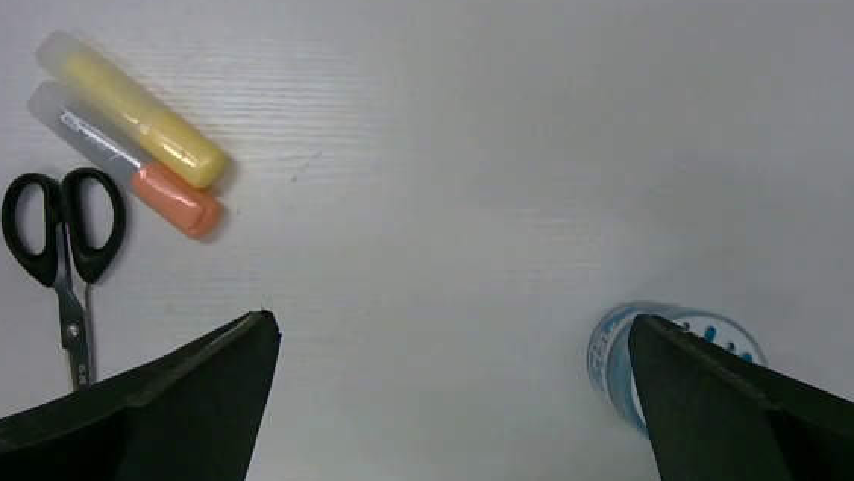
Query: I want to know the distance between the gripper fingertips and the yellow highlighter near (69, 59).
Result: Approx. 11.5 inches.
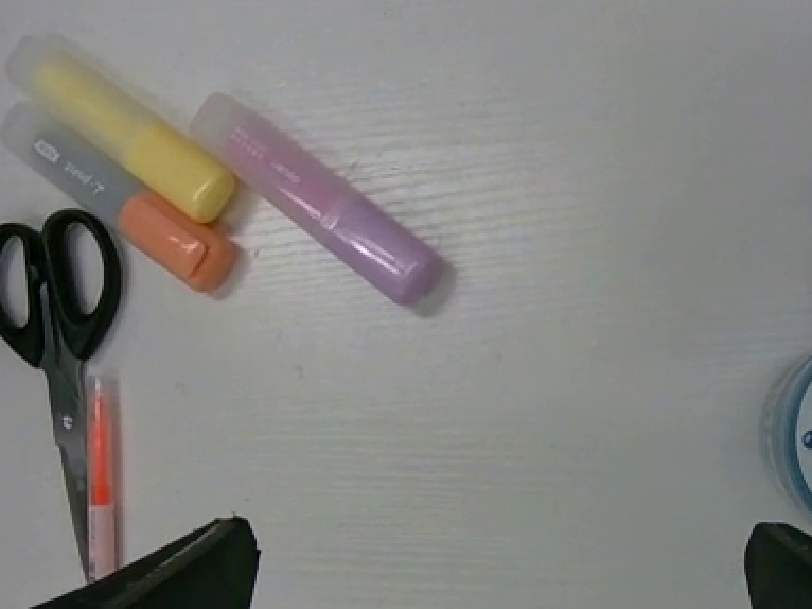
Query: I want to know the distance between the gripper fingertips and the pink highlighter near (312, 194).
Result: Approx. 8.1 inches.
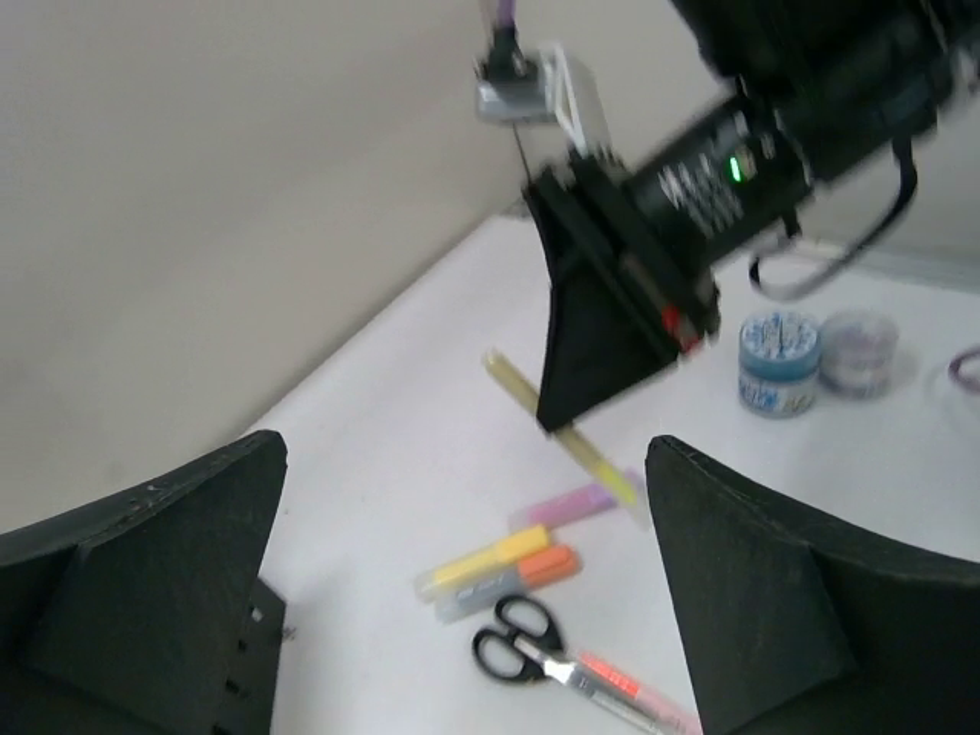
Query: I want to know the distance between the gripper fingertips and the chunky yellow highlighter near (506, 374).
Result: Approx. 6.5 inches.
